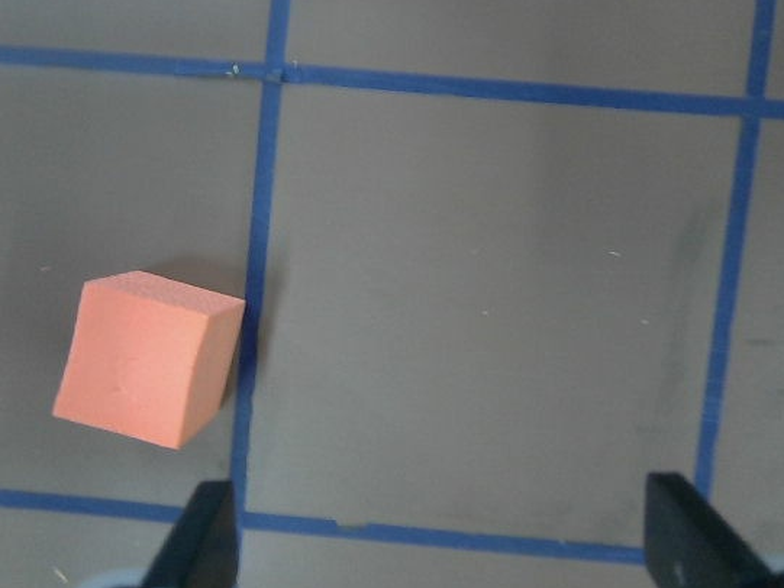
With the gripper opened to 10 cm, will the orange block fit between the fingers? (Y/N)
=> Y.
